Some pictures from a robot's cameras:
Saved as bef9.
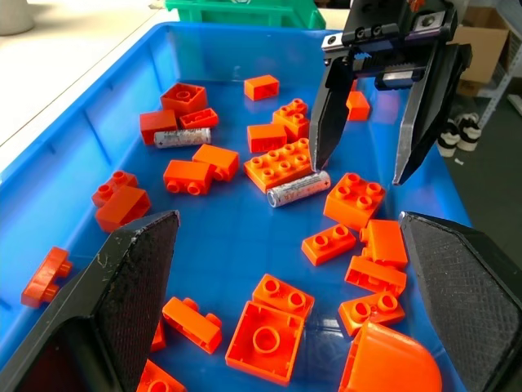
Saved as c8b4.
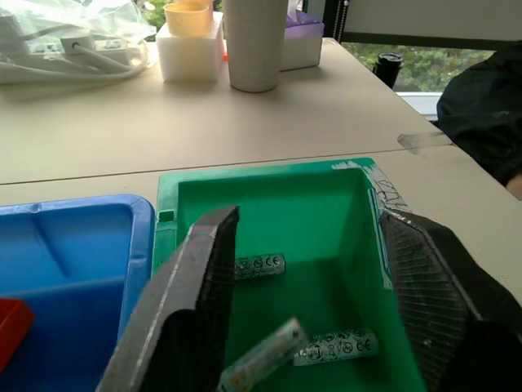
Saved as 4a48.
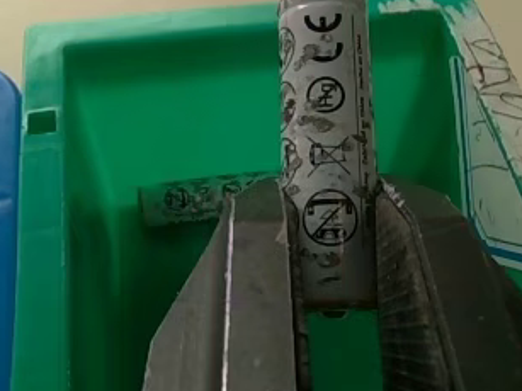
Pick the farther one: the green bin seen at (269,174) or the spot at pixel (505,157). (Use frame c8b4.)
the spot at pixel (505,157)
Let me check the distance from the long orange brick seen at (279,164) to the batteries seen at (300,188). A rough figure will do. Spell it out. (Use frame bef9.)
one inch
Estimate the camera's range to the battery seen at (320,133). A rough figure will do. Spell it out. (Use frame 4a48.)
four inches
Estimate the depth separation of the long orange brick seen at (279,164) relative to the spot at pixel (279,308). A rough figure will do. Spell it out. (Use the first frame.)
three inches
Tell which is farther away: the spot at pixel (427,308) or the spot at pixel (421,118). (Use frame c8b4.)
the spot at pixel (421,118)
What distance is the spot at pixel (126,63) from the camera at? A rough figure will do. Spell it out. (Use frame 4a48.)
seven inches
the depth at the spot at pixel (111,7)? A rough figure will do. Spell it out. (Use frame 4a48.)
eleven inches
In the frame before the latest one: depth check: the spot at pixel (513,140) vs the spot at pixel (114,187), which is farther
the spot at pixel (513,140)
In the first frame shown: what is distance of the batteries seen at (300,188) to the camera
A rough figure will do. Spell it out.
nine inches
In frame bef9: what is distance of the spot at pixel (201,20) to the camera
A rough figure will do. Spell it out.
thirteen inches
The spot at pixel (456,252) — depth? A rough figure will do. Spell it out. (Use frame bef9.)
three inches
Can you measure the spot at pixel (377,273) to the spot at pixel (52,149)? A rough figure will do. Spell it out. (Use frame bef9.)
eight inches
